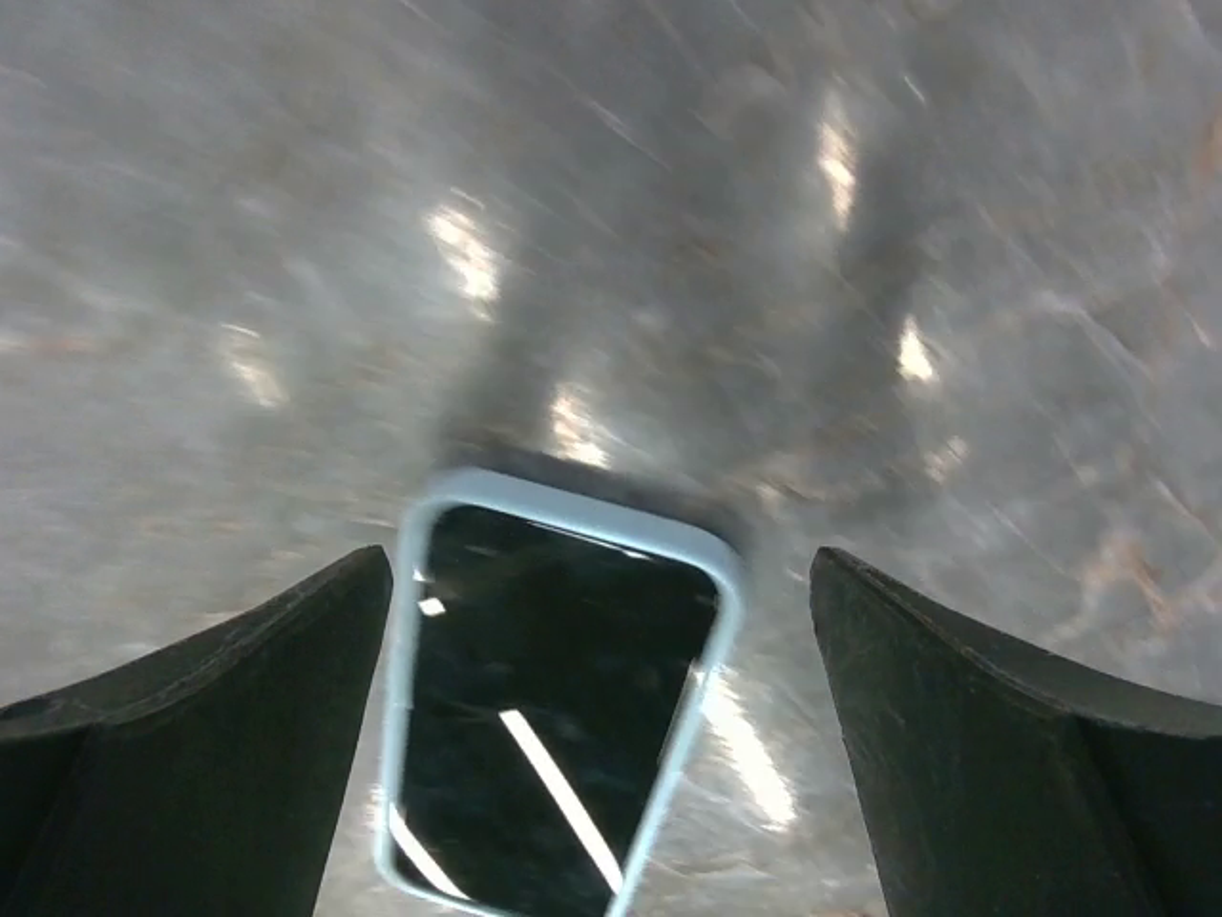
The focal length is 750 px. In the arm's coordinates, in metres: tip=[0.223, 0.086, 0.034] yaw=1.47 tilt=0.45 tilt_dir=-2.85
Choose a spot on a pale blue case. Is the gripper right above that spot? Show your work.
Pale blue case: pixel (600, 520)
Going straight down, the gripper lands at: (613, 518)
Error right in the picture ≈ -0.003 m
Error up in the picture ≈ -0.001 m
Picture right, in the arm's axes = (cos(yaw), sin(yaw)) = (cos(1.47), sin(1.47)) = (0.101, 0.995)
Picture up, in the arm's axes = (-sin(yaw), cos(yaw)) = (-0.995, 0.101)
Move = error right · picture right + error up · picture up = -0.003 · (0.101, 0.995) + (-0.001) · (-0.995, 0.101) = (0.001, -0.003) m
New position = tip + move = (0.223, 0.086) + (0.001, -0.003) = (0.224, 0.083) m
Length of the move = √(0.001² + (-0.003)²) = 0.003 m
Lined up (within 0.02 m)? 0.003 < 0.02, so yes
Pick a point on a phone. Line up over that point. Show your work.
Phone: pixel (566, 621)
Going straight down, the gripper lands at: (613, 518)
Error right in the picture ≈ -0.011 m
Error up in the picture ≈ -0.029 m
Picture right, in the arm's axes = (cos(yaw), sin(yaw)) = (cos(1.47), sin(1.47)) = (0.101, 0.995)
Picture up, in the arm's axes = (-sin(yaw), cos(yaw)) = (-0.995, 0.101)
Move = error right · picture right + error up · picture up = -0.011 · (0.101, 0.995) + (-0.029) · (-0.995, 0.101) = (0.028, -0.014) m
New position = tip + move = (0.223, 0.086) + (0.028, -0.014) = (0.251, 0.072) m
Length of the move = √(0.028² + (-0.014)²) = 0.031 m
Lined up to begin with (within 0.02 m)? 0.031 ≥ 0.02, so no
